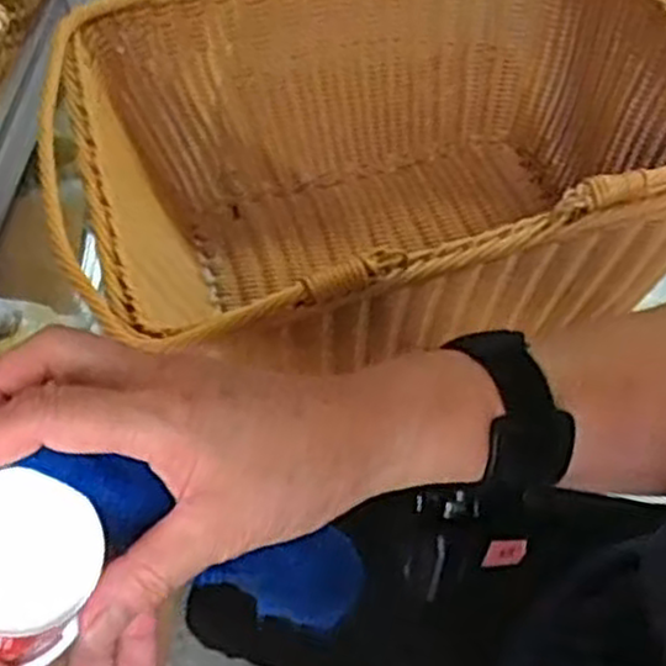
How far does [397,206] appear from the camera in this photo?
0.888 metres

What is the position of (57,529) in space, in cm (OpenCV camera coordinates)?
(-8.9, 6.3, 29.5)

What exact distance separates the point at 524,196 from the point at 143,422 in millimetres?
687

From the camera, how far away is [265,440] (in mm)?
301

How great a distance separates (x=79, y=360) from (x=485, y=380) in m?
0.146

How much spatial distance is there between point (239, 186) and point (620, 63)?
37.0cm

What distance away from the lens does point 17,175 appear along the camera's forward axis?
2.854 feet

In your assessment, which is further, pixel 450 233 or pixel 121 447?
pixel 450 233

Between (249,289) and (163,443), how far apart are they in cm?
54.6

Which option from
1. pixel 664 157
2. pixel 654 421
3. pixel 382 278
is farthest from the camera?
pixel 664 157

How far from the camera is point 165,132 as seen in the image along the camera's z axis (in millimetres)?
822

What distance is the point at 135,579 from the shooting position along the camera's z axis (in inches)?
11.70

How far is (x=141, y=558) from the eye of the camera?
0.982ft

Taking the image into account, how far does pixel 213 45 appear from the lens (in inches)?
30.55

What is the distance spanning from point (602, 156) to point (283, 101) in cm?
29.5

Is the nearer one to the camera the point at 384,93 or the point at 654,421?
the point at 654,421

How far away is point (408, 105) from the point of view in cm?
89.4

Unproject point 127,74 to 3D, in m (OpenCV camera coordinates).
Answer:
(-0.174, -0.220, 0.763)

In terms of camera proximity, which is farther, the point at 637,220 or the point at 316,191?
the point at 316,191

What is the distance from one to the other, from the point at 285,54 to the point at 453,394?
55.9cm

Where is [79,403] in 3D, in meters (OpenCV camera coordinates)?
(-0.080, 0.022, 0.288)

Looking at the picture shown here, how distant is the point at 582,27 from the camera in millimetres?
811

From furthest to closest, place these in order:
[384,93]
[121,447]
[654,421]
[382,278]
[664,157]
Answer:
1. [384,93]
2. [664,157]
3. [382,278]
4. [654,421]
5. [121,447]
